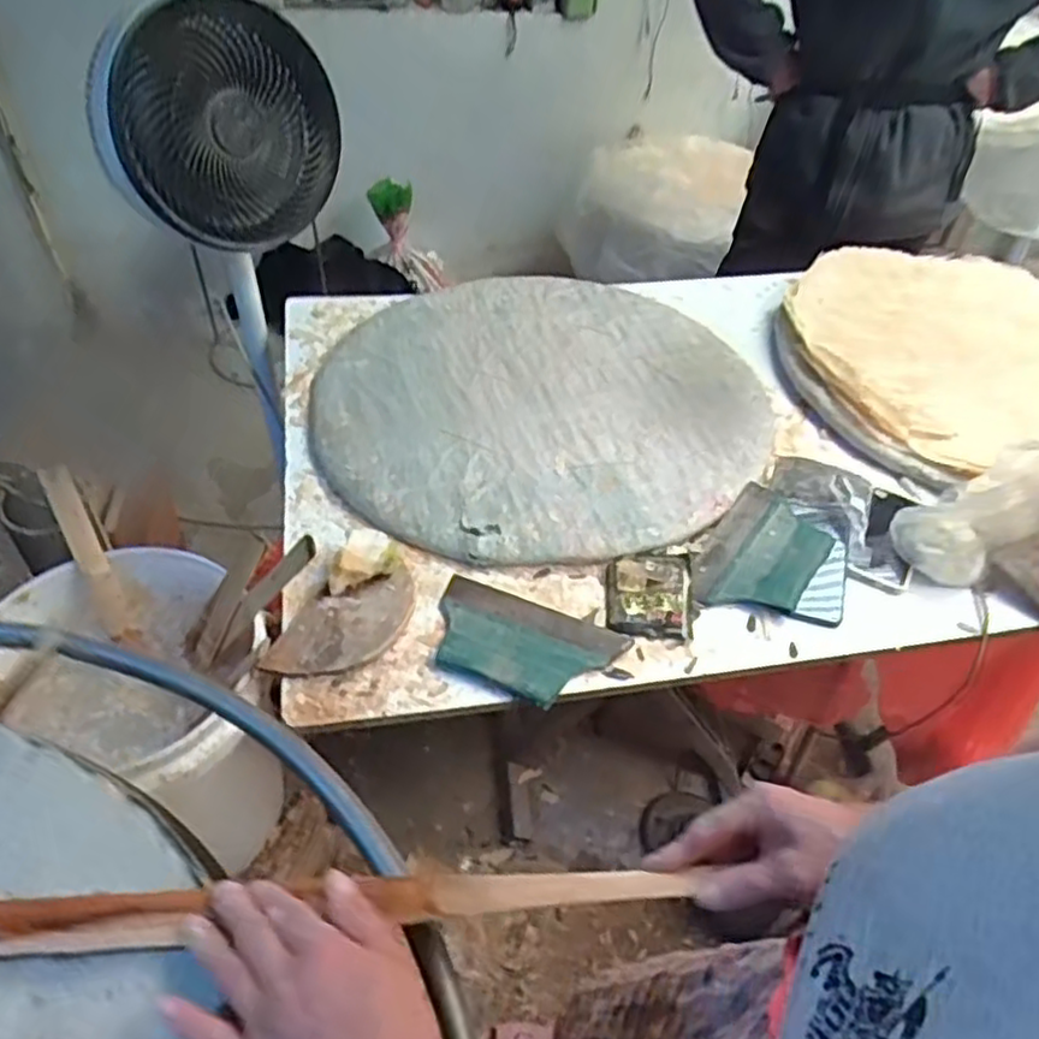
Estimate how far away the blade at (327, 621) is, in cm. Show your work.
Endpoints: (259, 661), (414, 604)
Physical size ≈ 17.2 cm
Size in pixels = √((414 − 259)² + (661 − 604)²) = 165 px
Focal length ≈ 800 px
Depth = focal length × physical size / size in pixels = 800 × 17.2 / 165 = 83.4 cm
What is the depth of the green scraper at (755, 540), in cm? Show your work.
Endpoints: (776, 491), (704, 606)
Physical size ≈ 15.6 cm
Size in pixels = √((776 − 704)² + (606 − 491)²) = 136 px
Depth = focal length × physical size / size in pixels = 800 × 15.6 / 136 = 91.8 cm
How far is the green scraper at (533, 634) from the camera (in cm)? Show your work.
Endpoints: (439, 602), (609, 665)
Physical size ≈ 18.8 cm
Size in pixels = √((609 − 439)² + (665 − 602)²) = 181 px
Depth = focal length × physical size / size in pixels = 800 × 18.8 / 181 = 83.1 cm
